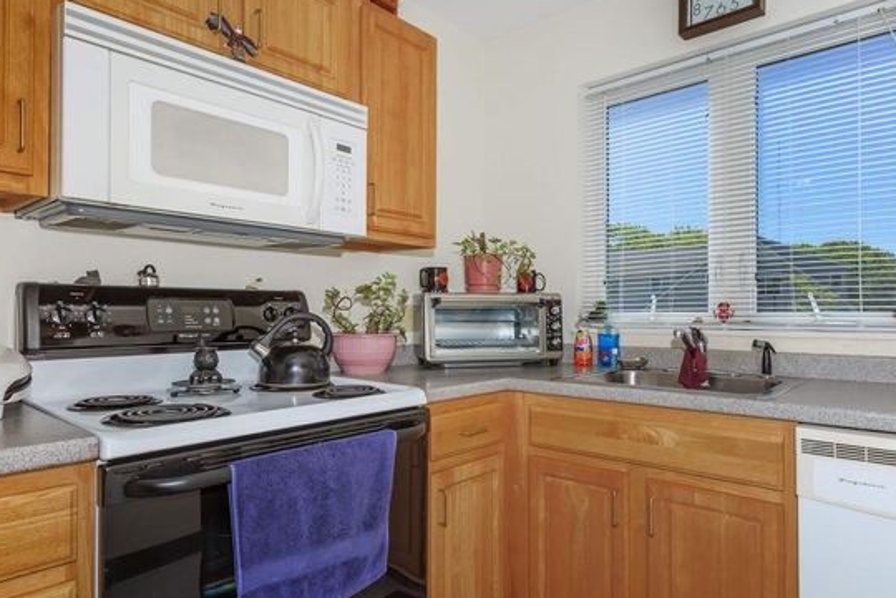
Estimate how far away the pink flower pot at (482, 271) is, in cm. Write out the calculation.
Edge pixels: (483, 254), (483, 293)
Actual span ≈ 17.2 cm
Span in pixels = 293 - 254 = 39 px
Focal length ≈ 580 px
Depth = focal length * actual span / span in pixels = 580 * 17.2 / 39 = 255.8 cm
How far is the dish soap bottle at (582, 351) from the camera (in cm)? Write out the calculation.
Edge pixels: (579, 326), (579, 371)
Actual span ≈ 19.1 cm
Span in pixels = 371 - 326 = 45 px
Depth = focal length * actual span / span in pixels = 580 * 19.1 / 45 = 246.2 cm
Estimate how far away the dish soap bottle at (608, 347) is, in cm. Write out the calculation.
Edge pixels: (607, 325), (608, 368)
Actual span ≈ 18.0 cm
Span in pixels = sqrt((608 - 607)^2 + (368 - 325)^2) = 43 px
Depth = focal length * actual span / span in pixels = 580 * 18.0 / 43 = 242.8 cm
